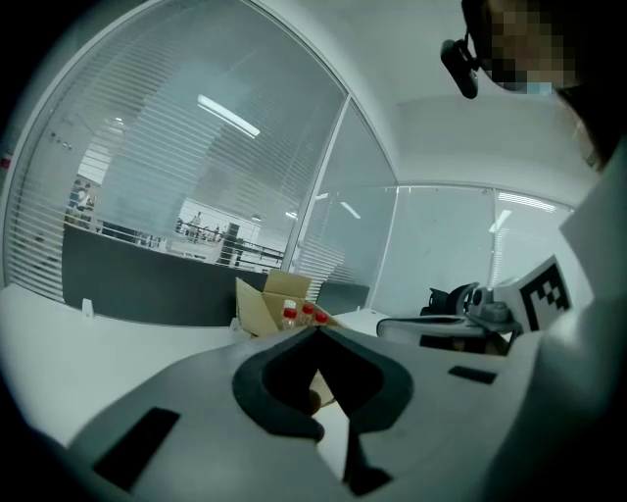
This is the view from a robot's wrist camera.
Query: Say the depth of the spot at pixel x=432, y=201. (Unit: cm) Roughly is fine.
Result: roughly 142 centimetres
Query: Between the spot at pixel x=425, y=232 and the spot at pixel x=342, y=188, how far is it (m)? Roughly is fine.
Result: roughly 1.17 metres
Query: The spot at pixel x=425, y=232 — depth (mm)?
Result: roughly 1417 millimetres
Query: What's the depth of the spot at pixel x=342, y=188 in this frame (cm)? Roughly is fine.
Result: roughly 92 centimetres
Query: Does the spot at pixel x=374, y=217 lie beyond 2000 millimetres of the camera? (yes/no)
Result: no
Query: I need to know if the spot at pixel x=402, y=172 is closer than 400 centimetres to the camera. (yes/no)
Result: yes
